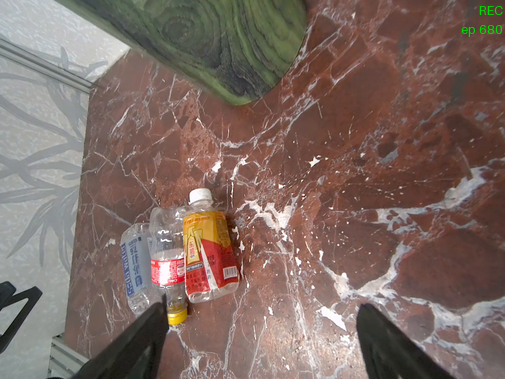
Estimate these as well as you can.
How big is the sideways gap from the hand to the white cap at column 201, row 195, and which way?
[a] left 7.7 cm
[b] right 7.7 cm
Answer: a
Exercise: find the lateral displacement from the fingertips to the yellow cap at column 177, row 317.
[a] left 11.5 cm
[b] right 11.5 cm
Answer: a
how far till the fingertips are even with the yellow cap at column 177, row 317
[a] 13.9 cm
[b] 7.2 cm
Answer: a
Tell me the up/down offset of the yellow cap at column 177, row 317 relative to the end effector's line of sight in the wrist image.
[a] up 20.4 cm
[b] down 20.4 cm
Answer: b
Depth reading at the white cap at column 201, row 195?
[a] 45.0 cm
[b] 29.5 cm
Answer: b
